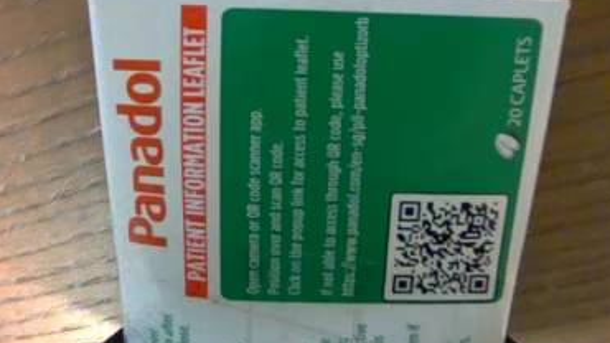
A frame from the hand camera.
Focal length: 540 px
[INFO] pixel (498,154)-to-pixel (55,294) depth gap (millimetres): 32
[INFO] viewer distance to pixel (119,73) (millimetres): 63
[INFO] Distance (pixel (444,131), pixel (55,294)) (millimetres): 75
[INFO] viewer distance to pixel (259,75) (millimetres): 62
